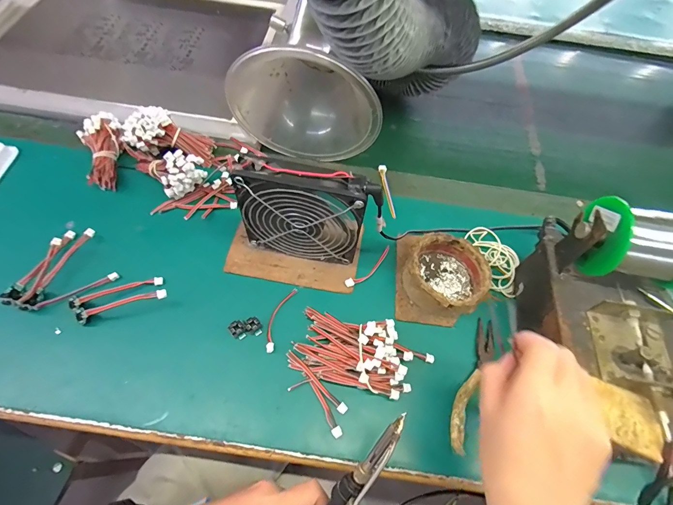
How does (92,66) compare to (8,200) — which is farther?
(92,66)

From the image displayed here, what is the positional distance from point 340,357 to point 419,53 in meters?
0.337

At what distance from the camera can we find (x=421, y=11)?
0.365m

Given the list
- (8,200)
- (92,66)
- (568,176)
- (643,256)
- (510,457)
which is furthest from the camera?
(92,66)

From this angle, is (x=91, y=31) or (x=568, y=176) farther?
(x=91, y=31)

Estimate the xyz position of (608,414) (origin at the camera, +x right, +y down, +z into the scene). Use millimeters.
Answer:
(206, 122, 257)

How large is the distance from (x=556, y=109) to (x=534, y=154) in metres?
0.122

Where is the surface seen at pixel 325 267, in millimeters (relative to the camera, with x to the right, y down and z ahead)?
(-12, 17, 385)

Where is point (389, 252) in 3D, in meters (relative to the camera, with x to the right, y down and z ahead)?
(0.063, 0.000, 0.404)

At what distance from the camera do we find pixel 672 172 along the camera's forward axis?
0.499 m

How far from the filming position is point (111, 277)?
0.355m

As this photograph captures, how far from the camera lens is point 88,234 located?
0.369m

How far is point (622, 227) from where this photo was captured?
0.279 meters

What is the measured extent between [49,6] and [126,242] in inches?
20.13

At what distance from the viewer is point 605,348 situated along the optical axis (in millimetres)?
288

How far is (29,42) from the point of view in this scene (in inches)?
21.77

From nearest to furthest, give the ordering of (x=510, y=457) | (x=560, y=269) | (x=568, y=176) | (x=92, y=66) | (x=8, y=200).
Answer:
(x=510, y=457)
(x=560, y=269)
(x=8, y=200)
(x=568, y=176)
(x=92, y=66)

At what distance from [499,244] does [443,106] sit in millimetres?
270

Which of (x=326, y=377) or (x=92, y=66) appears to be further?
(x=92, y=66)

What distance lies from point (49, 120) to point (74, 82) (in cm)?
19.1

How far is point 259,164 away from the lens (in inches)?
11.73

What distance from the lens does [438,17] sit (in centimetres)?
37.9

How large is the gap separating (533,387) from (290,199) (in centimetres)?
23.0
